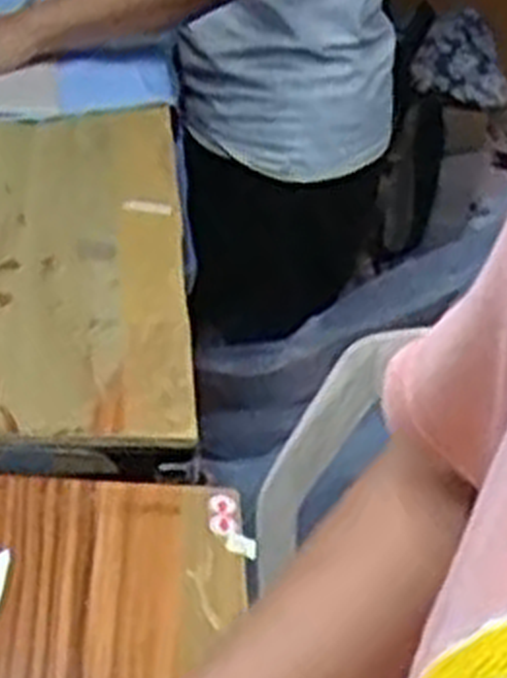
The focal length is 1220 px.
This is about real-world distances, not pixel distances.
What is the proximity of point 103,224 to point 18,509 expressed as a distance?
1.018ft

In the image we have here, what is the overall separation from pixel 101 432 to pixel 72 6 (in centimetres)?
54.3

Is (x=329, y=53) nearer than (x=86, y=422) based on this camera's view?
No

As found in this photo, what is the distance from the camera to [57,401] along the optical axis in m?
0.697

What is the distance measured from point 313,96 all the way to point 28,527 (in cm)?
72.8

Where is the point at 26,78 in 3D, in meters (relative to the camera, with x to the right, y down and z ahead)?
(-0.199, -0.227, 1.061)

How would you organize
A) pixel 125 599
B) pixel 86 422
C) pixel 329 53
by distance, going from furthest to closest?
pixel 329 53 → pixel 86 422 → pixel 125 599

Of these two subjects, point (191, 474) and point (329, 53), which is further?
point (329, 53)

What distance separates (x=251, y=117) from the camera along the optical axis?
50.13 inches

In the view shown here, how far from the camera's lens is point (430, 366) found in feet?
1.291

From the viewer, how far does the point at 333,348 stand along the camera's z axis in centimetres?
140.7

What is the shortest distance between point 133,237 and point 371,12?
0.496 m

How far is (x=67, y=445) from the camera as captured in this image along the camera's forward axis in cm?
67.6

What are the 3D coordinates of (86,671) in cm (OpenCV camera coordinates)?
(-7.8, 15.6, 56.1)

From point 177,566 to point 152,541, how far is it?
0.022 metres

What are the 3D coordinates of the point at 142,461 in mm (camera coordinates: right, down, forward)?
(-63, 70, 686)

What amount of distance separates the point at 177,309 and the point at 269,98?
0.538 metres

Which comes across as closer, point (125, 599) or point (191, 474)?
point (125, 599)

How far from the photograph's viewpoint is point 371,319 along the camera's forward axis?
140.0 centimetres

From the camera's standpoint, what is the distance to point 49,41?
108.7 centimetres

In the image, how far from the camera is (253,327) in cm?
137.8

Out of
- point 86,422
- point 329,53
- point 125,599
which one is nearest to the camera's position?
point 125,599

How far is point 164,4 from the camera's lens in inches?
41.73
